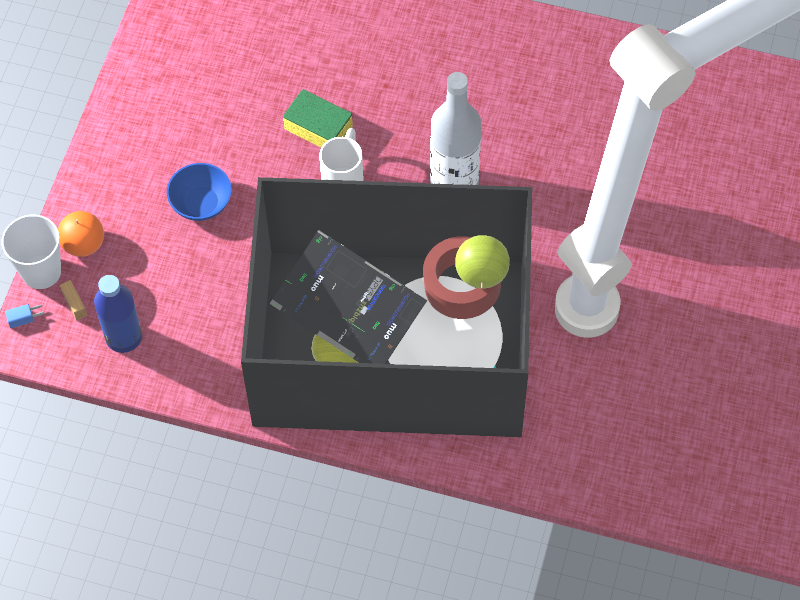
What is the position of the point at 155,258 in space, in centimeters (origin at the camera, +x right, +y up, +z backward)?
(-37.9, 6.4, -320.1)

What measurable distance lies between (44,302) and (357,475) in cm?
87.1

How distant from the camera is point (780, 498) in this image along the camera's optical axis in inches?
118.36

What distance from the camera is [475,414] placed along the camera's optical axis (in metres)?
2.991

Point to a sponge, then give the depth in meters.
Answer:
[316,119], 3.269 meters

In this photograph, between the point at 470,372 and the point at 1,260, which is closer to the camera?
the point at 470,372

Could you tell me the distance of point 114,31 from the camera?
14.096 ft

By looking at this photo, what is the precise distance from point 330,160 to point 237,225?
178 millimetres

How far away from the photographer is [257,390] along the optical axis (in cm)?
295.3

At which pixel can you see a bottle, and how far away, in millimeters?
[117, 315], 3021 millimeters

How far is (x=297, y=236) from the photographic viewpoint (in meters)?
3.151

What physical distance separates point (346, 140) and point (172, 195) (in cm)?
28.7

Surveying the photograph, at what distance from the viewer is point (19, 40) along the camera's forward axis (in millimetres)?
4288

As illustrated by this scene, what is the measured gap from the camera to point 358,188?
3014 mm

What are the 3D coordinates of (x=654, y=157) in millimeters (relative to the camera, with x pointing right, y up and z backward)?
(404, 226, -3277)

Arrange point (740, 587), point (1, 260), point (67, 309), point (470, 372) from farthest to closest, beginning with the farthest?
point (1, 260), point (740, 587), point (67, 309), point (470, 372)

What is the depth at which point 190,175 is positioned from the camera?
324.7 cm

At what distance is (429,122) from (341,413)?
1.831ft
